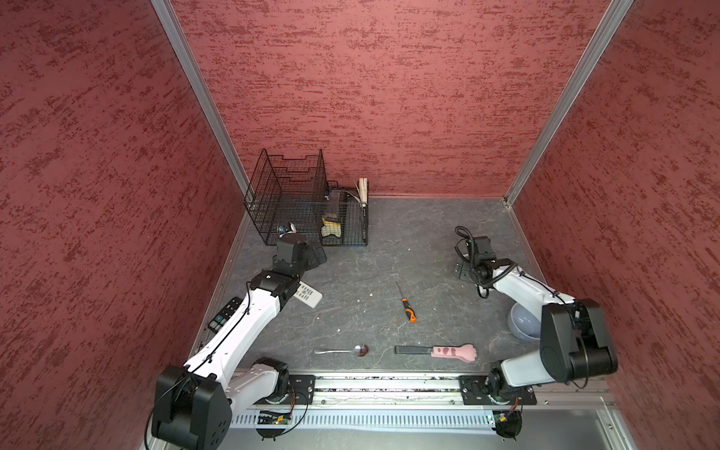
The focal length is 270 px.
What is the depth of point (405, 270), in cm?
100.9
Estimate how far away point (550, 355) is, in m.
0.48
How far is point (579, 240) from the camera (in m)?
0.87
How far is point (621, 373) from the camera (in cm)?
72.2
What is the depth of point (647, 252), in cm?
65.8
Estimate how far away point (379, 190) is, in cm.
124.7
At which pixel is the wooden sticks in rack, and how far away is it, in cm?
(362, 185), 98.9 cm
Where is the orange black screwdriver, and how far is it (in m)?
(410, 314), 0.869 m
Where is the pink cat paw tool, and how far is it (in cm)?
(468, 352), 79.4 cm
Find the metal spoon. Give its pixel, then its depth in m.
(362, 350), 0.798 m
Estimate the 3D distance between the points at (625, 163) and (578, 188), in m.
0.17
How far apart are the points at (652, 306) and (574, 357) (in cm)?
39.9
